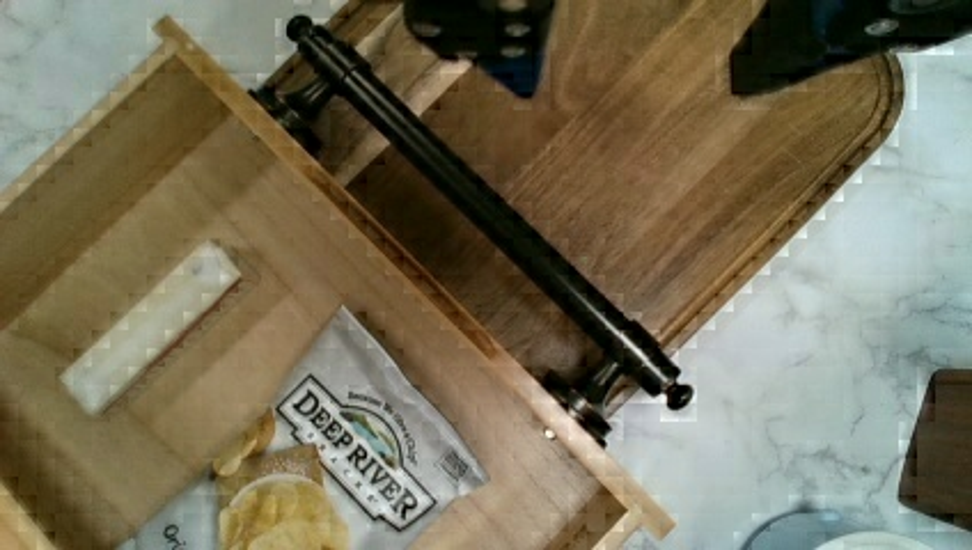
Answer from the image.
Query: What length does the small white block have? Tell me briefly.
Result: Maybe 11.3 cm.
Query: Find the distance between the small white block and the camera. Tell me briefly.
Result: It's 39.6 cm away.
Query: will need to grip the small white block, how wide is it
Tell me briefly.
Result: Roughly 3.0 cm.
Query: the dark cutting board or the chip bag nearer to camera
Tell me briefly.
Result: The chip bag, it seems.
